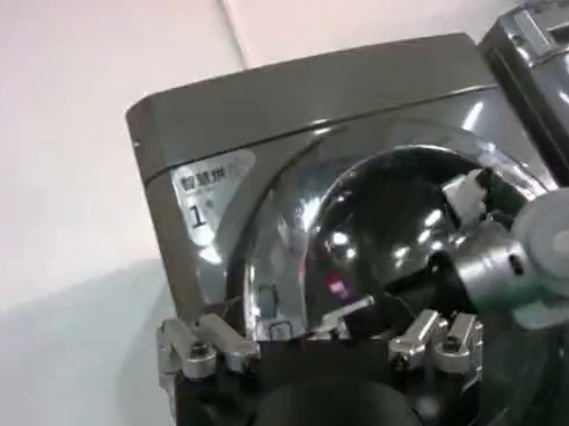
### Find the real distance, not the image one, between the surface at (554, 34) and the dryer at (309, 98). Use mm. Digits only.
529

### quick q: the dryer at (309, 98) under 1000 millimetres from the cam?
yes

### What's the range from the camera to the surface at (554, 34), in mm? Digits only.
734

